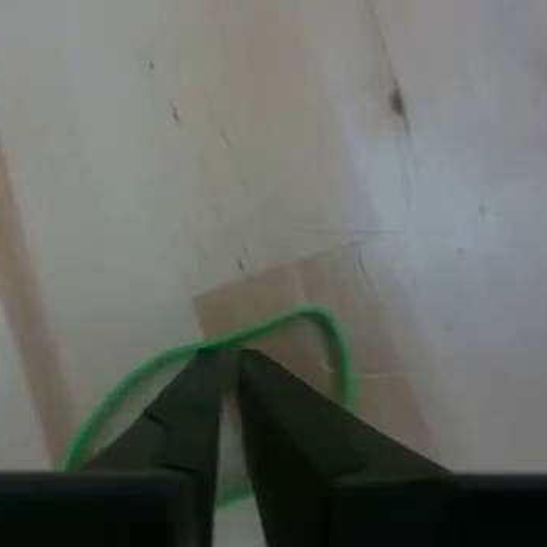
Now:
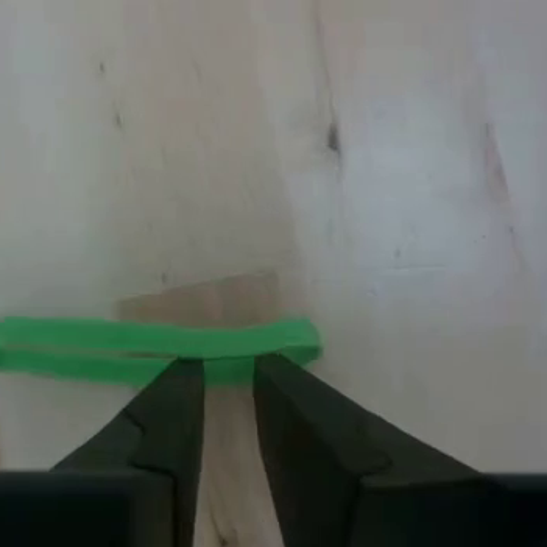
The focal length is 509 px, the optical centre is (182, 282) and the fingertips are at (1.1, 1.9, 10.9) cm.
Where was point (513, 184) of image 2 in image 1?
out of view
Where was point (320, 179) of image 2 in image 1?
[389, 144]
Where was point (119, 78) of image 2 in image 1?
[170, 74]
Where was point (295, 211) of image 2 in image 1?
[367, 179]
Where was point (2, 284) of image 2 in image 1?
[70, 294]
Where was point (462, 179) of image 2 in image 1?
[540, 124]
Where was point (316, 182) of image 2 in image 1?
[384, 146]
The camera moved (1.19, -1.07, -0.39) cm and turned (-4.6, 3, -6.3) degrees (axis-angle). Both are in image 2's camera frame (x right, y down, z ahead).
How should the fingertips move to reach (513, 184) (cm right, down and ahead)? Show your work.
In image 1: out of view, so can't triangulate
Estimated depth: about 10.8 cm
Right of the camera = (x - centre x) * depth / focal length = (513 - 182) * 10.8 / 509 = 7.0 cm
Down from the camera = (y - centre y) * depth / focal length = (184 - 282) * 10.8 / 509 = -2.1 cm
From the fingertips = (right, down, depth) - fingertips = (7.0, -2.1, 10.8) - (1.1, 1.9, 10.9) = (5.9, -4.0, -0.1) cm
Between the fingers? no
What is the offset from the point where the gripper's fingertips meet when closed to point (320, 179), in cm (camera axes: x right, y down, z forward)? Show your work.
In image 1: (389, 144)
Lens distortion: small
Without the rotation = (389, 144) rotated by (4.6, -3, 6.3) degrees = (379, 125)
Shift in x = 379 - 320 = 59 px
Pixels from centre = 379 - 182 = 197 px
Depth = (focal length * move right - pixels from centre * move ahead) / shift = (509 * 1.19 - 197 * (-0.39)) / 59 = (605.71 - (-76.83)) / 59 = 682.54 / 59 = 11.6 cm
Right of the camera = (x - centre x) * depth / focal length = (320 - 182) * 11.6 / 509 = 3.1 cm
Down from the camera = (y - centre y) * depth / focal length = (179 - 282) * 11.6 / 509 = -2.3 cm
From the fingertips = (right, down, depth) - fingertips = (3.1, -2.3, 11.6) - (1.1, 1.9, 10.9) = (2.0, -4.2, 0.7) cm
Between the fingers? no
